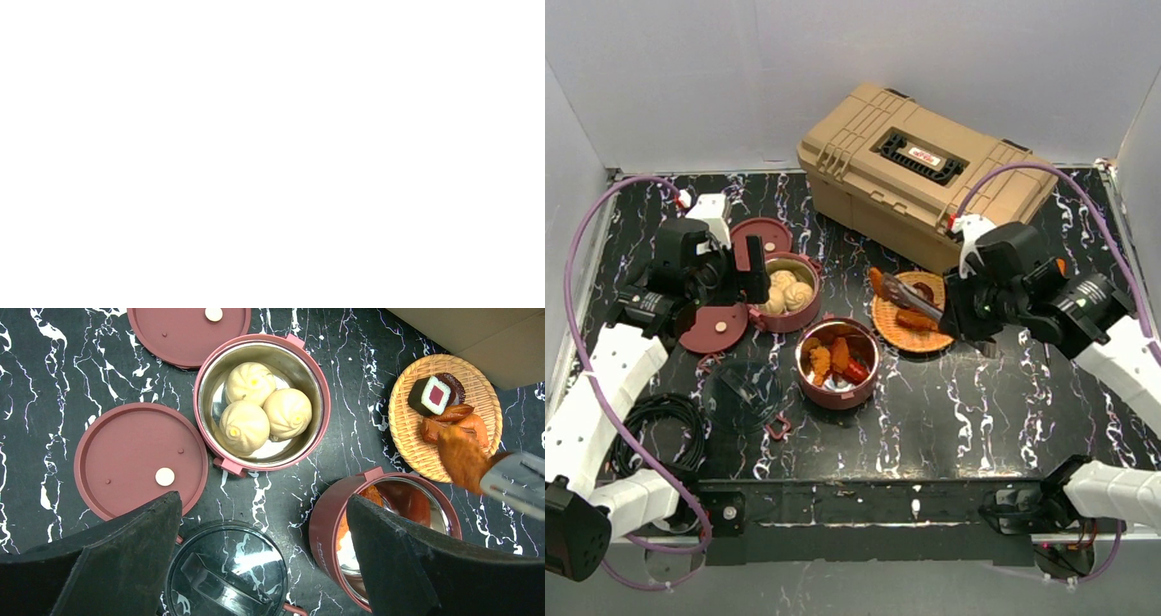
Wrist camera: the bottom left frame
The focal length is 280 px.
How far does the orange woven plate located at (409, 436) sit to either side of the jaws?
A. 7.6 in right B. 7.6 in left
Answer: A. 7.6 in right
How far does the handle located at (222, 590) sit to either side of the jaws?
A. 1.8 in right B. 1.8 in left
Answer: B. 1.8 in left
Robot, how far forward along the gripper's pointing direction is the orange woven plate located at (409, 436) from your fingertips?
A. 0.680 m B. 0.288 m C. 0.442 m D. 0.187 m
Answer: D. 0.187 m
